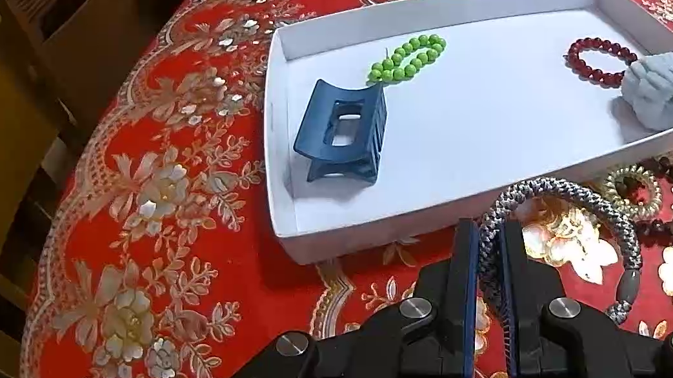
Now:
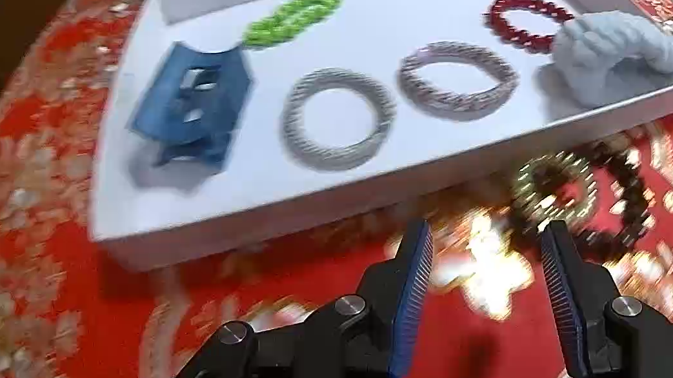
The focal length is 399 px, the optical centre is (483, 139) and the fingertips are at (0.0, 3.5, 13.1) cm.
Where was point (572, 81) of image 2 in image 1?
[638, 110]
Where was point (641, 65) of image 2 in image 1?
out of view
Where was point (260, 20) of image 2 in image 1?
[381, 61]
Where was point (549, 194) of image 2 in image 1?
[626, 196]
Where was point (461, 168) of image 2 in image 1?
[563, 178]
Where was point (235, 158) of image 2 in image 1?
[381, 174]
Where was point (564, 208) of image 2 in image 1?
[638, 206]
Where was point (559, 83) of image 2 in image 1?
[628, 112]
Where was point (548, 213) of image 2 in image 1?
[626, 210]
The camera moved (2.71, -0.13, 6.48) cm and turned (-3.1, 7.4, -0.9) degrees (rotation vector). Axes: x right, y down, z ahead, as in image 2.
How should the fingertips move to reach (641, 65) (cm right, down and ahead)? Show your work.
Match in image 1: out of view, so can't triangulate
Depth: about 21.8 cm
Right of the camera: about 9.2 cm
Down from the camera: about -4.3 cm
Offset = (right, down, depth) - fingertips = (9.2, -4.3, 21.8) - (0.0, 3.5, 13.1) = (9.2, -7.8, 8.7) cm
Between the fingers? no
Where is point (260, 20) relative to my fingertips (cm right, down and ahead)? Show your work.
Match in image 1: (381, 61)
Lens distortion: too large to triangulate
Depth: about 22.3 cm
Right of the camera: about -14.6 cm
Down from the camera: about -7.7 cm
Offset = (right, down, depth) - fingertips = (-14.6, -7.7, 22.3) - (0.0, 3.5, 13.1) = (-14.6, -11.2, 9.2) cm
Between the fingers? no
